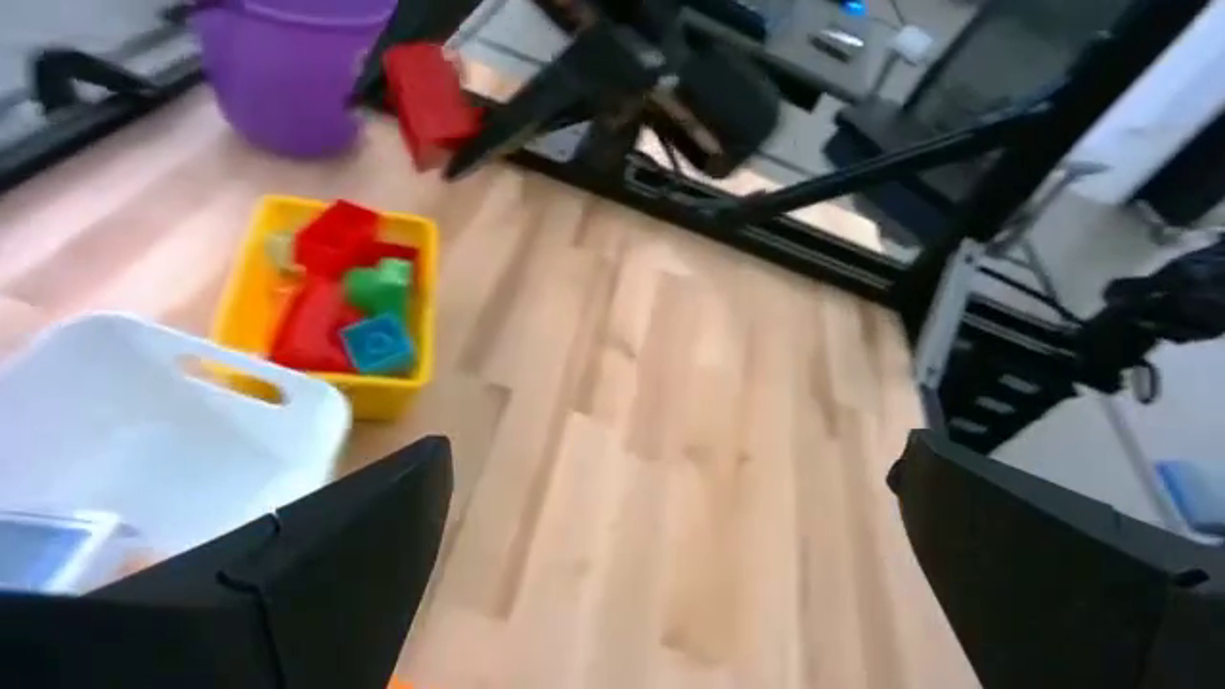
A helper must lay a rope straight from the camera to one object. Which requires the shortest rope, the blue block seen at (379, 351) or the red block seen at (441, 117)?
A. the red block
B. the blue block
A
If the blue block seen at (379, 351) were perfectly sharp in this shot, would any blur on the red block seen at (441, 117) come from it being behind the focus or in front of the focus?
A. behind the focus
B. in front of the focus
B
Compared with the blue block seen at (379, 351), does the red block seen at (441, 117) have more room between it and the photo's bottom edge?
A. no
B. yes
B
